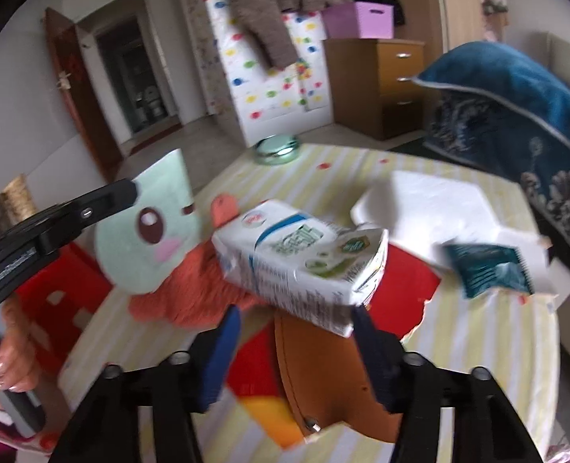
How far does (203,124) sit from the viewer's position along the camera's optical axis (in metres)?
2.277

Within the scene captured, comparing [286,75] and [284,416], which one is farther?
[286,75]

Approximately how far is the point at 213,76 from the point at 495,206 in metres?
1.625

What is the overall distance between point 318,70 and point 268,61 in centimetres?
35.0

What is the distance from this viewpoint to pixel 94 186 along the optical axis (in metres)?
1.596

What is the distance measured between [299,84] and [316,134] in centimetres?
33.4

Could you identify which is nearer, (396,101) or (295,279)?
(295,279)

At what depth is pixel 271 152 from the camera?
0.333 meters

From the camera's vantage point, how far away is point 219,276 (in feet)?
0.636

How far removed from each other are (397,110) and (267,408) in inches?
56.11

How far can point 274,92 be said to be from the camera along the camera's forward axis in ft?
4.083

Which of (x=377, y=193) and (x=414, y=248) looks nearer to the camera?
(x=414, y=248)

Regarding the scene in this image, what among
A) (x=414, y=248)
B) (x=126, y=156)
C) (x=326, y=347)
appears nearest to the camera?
(x=326, y=347)

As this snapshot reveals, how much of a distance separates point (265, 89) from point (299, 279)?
1373 mm

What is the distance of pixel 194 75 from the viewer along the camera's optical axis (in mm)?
2268

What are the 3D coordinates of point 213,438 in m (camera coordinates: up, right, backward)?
(-0.130, -0.048, -0.111)

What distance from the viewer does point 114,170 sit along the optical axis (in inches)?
77.70

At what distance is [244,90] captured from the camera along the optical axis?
117.6 cm

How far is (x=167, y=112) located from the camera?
367.7cm

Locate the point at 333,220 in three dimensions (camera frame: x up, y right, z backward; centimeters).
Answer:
(1.0, 4.7, -23.4)

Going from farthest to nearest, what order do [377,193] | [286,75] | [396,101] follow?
[286,75] → [396,101] → [377,193]

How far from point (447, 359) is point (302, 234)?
5.06 inches

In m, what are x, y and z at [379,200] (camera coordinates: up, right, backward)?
(0.028, 0.083, -0.204)
